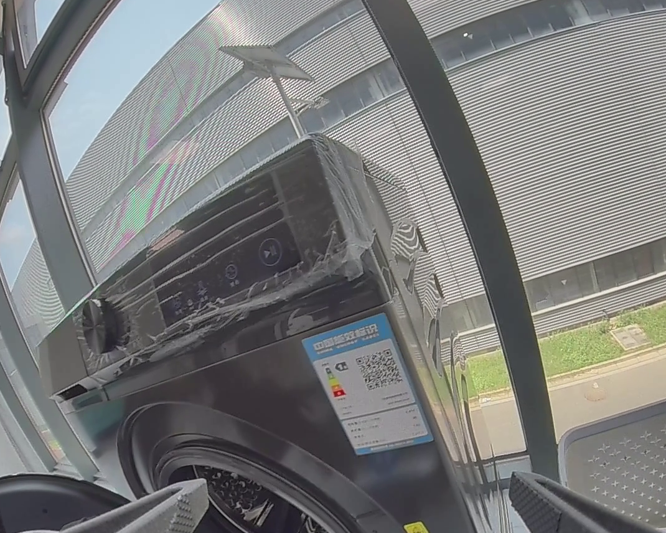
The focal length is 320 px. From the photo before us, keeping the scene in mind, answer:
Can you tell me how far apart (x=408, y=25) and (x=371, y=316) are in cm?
57.8

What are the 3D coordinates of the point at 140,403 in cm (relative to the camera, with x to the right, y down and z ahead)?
(-23.2, 15.4, 32.9)

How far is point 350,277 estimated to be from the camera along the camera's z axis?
0.677 ft

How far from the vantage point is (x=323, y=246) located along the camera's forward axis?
20.8 cm

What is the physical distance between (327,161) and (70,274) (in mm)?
1463

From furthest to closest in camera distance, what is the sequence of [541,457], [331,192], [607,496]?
[541,457] → [607,496] → [331,192]

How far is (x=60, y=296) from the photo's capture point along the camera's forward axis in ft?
3.684

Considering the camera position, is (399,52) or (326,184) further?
(399,52)

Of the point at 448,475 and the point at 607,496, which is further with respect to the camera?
the point at 607,496

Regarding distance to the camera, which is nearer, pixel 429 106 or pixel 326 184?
pixel 326 184

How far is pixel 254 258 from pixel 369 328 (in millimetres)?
96

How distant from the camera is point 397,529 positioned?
249 millimetres

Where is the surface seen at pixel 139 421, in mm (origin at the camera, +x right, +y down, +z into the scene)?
(-248, 185, 343)

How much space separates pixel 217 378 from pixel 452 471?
0.732 ft

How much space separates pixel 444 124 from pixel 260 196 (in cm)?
43.6

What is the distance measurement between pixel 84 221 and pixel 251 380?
1.364 m

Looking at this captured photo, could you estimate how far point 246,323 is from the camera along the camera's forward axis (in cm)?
24.6

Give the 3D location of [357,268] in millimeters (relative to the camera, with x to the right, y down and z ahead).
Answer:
(15, 1, 205)

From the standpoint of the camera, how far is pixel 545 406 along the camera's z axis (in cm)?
51.9

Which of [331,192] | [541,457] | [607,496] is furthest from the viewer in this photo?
[541,457]

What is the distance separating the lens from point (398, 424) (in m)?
0.226

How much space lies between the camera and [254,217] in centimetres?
22.9

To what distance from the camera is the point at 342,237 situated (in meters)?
0.204
